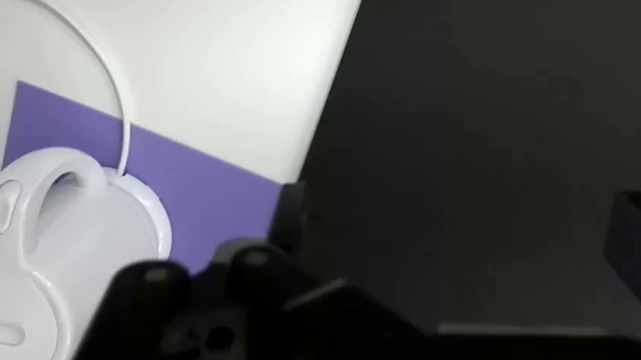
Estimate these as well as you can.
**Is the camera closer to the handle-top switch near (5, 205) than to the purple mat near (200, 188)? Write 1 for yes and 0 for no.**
1

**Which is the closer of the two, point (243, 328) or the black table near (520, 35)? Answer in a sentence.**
Point (243, 328) is closer.

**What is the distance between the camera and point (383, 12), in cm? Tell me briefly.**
Roughly 48.5 cm.

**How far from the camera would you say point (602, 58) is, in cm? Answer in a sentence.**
Its depth is about 46.7 cm.

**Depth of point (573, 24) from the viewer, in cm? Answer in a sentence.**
That's 46.1 cm.

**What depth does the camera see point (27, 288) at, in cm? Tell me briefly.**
About 42.4 cm from the camera.

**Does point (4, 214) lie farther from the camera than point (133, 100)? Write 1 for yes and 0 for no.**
0

